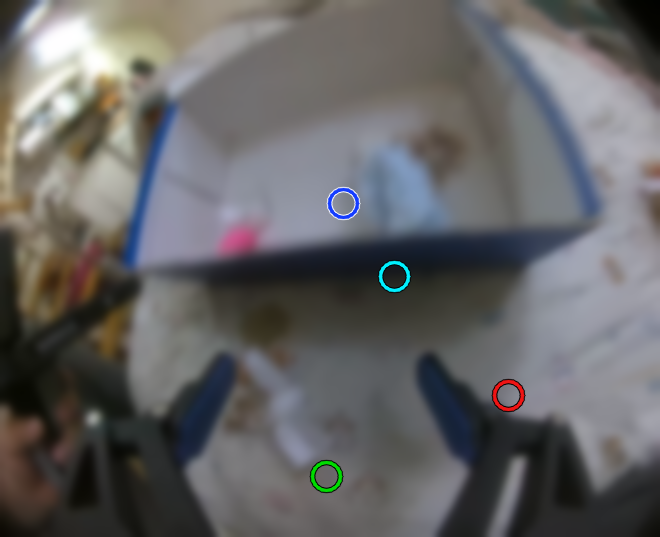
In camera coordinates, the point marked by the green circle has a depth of 141 mm.
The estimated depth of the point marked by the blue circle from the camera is 238 mm.
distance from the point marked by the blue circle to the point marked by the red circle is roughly 209 mm
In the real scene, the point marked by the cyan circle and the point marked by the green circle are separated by 161 mm, point to point.
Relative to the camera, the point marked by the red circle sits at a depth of 124 mm.
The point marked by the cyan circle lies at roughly 199 mm from the camera.
